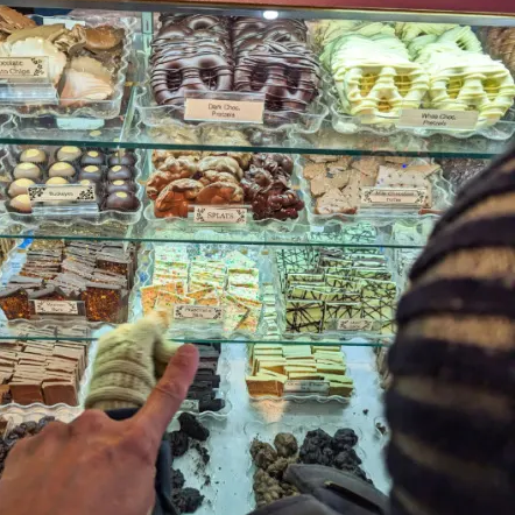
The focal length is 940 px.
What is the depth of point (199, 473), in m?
1.177
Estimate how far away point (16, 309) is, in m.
1.079
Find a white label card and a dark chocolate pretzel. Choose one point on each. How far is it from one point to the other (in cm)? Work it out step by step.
White label card: pixel (8, 68), depth ≈ 89.7 cm
Dark chocolate pretzel: pixel (190, 77), depth ≈ 90.9 cm
Gap across the image ≈ 17.4 cm
Depth gap = 90.9 - 89.7 = 1.2 cm
Distance = √(gap across the image² + depth gap²) = √(17.4² + 1.2²) = 17.4 cm
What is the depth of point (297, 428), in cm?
122.1
